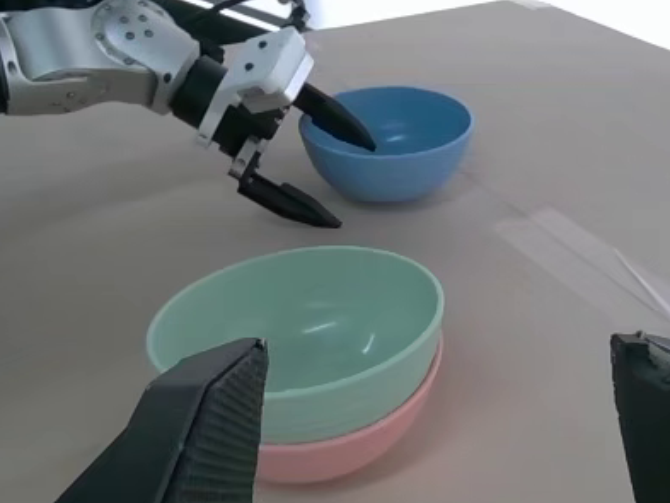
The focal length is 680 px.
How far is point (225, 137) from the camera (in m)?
0.44
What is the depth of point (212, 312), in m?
0.33
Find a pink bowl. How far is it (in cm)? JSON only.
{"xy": [302, 462], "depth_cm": 27.1}
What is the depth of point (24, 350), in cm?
37.7
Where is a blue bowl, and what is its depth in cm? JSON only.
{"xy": [418, 128], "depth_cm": 54.5}
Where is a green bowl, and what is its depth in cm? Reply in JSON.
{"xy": [346, 317], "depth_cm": 35.6}
